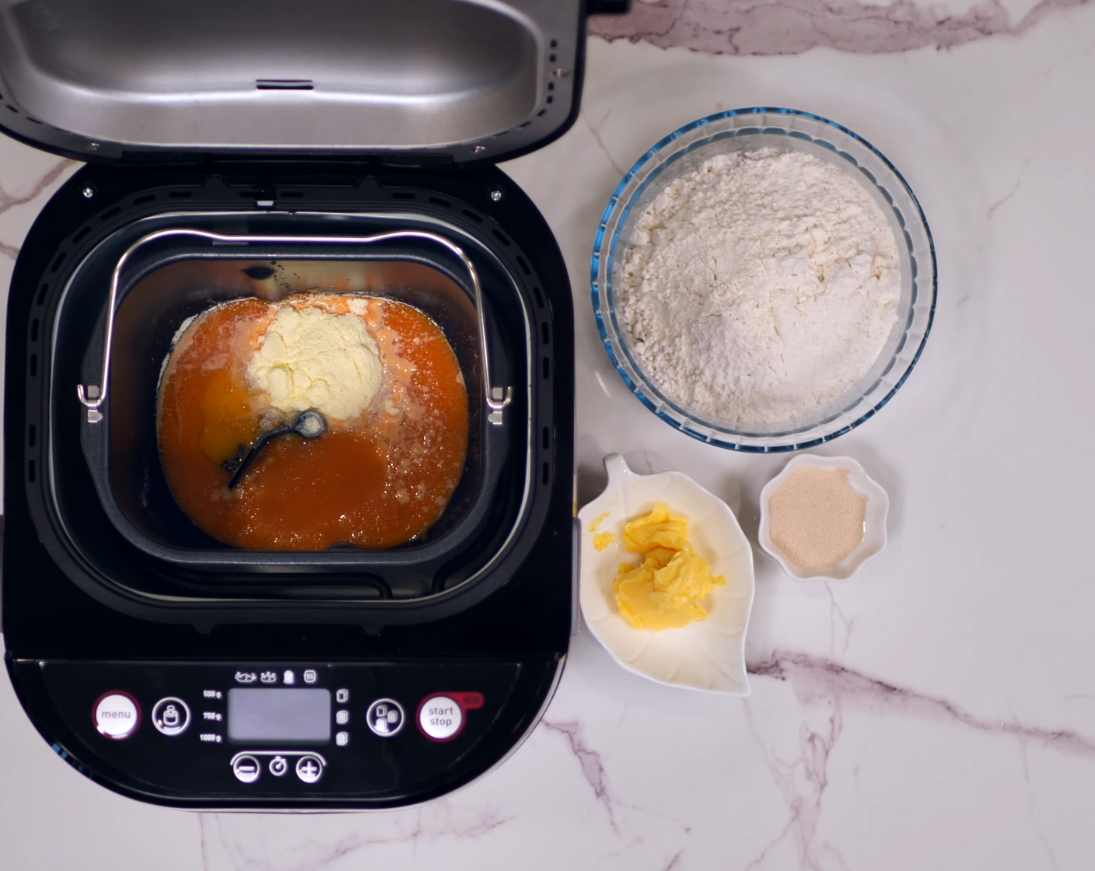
Do you think the black plastic housing or the small white bowl at 725,605 is closer to the camera? Reply in plain English. Of the two, the black plastic housing and the small white bowl at 725,605, the one nearest the camera is the black plastic housing.
Do you think the yellow butter at 662,574 or the bread machine control panel is closer to the camera? Reply in plain English. Of the two, the yellow butter at 662,574 and the bread machine control panel, the one nearest the camera is the bread machine control panel.
Do you think the spot at 321,47 or the spot at 635,330 is closer to the camera? Reply in plain English. Of the two, the spot at 321,47 and the spot at 635,330, the one nearest the camera is the spot at 321,47.
Do you think the blue rimmed glass bowl at 778,138 or the spot at 357,137 is closer to the camera? Reply in plain English. Of the two, the blue rimmed glass bowl at 778,138 and the spot at 357,137, the one nearest the camera is the spot at 357,137.
